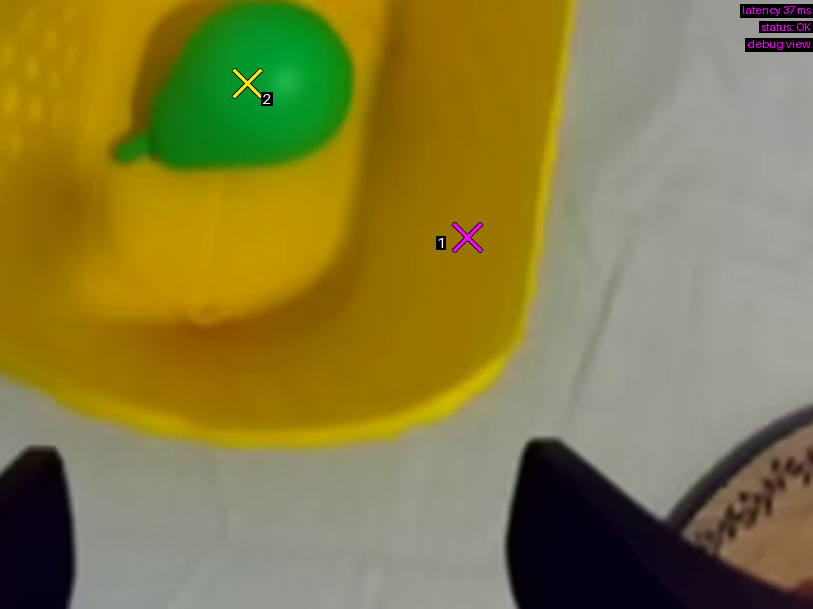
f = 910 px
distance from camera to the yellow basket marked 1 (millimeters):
328
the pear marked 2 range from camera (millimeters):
315
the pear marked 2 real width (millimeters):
63
